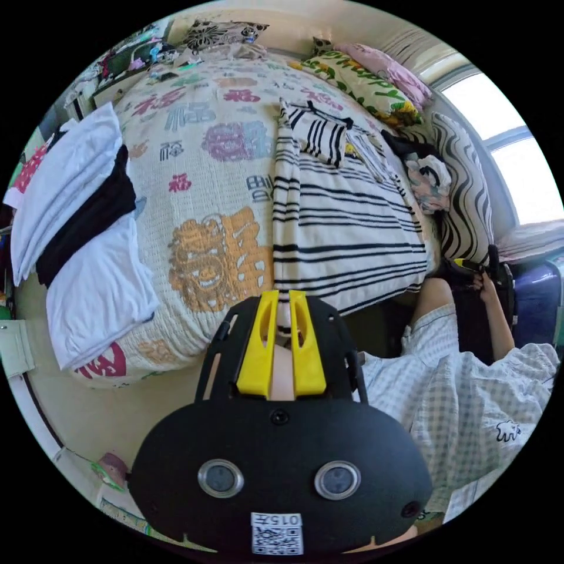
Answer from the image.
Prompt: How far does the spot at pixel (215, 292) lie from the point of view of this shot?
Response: 0.259 m.

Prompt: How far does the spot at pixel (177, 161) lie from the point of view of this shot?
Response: 0.245 m.

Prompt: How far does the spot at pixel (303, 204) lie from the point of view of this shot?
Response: 0.334 m.

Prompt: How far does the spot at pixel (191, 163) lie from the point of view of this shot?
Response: 0.256 m.

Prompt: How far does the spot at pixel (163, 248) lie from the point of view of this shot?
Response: 0.235 m.

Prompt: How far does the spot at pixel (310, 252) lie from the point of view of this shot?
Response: 0.329 m.

